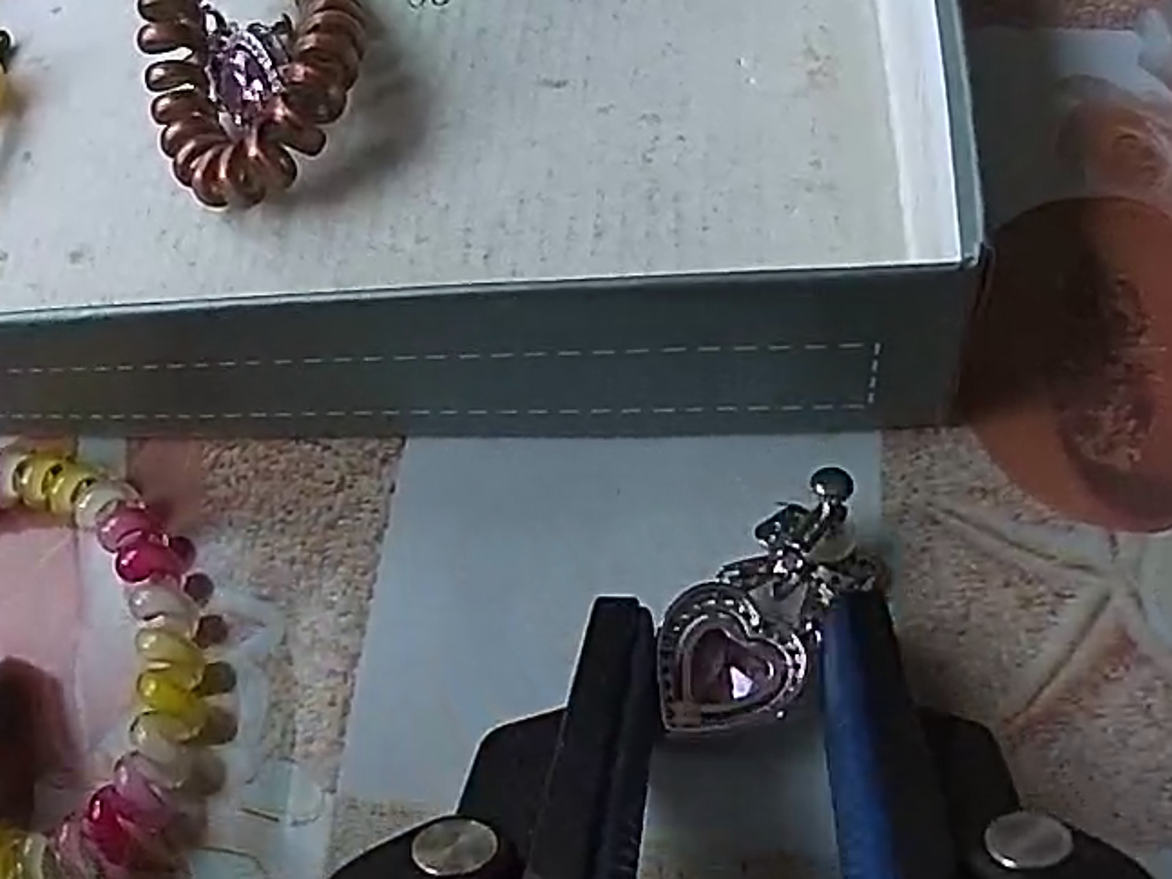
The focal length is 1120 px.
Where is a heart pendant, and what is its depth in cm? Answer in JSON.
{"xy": [734, 667], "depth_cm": 12.6}
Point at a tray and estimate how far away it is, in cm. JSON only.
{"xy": [613, 193], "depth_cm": 16.3}
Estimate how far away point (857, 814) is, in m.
0.09
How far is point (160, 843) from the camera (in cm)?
11.9
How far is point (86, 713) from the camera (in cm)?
12.9
